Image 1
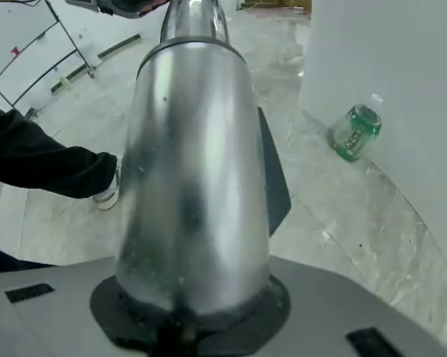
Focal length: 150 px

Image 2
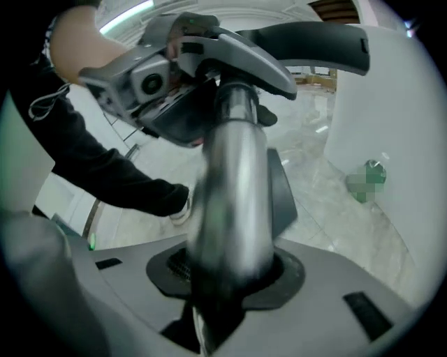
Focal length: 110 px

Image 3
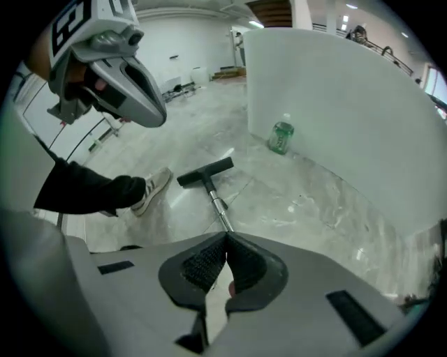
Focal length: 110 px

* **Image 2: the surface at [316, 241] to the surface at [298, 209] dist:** 126 millimetres
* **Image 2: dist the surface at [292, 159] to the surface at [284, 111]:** 761 millimetres
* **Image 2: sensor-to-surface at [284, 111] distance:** 893 millimetres
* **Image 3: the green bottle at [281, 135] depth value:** 442 millimetres
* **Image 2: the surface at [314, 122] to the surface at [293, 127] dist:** 228 millimetres
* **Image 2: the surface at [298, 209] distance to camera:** 332 millimetres
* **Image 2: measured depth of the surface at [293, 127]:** 661 millimetres
